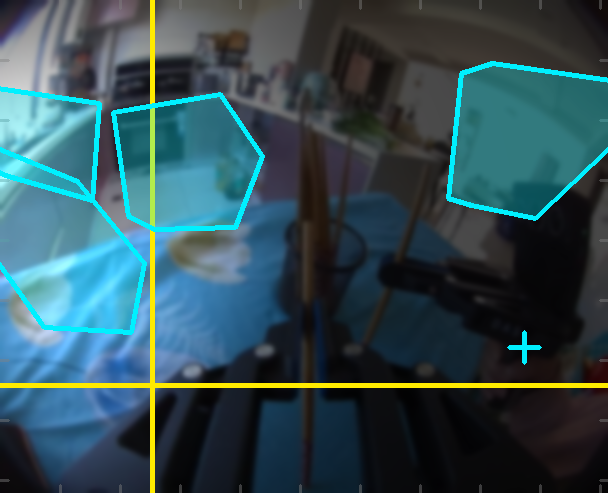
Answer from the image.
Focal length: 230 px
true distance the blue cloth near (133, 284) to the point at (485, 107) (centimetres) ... 618.7
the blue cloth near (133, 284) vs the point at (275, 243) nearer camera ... blue cloth near (133, 284)
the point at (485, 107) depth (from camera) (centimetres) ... 342.1
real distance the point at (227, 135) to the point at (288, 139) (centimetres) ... 124.7
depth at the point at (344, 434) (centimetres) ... 16.2
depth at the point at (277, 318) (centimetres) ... 25.7
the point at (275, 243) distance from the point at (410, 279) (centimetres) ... 24.9
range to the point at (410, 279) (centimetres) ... 13.7
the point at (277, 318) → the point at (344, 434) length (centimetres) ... 15.0
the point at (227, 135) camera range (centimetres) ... 208.5
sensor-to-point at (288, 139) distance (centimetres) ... 119.4
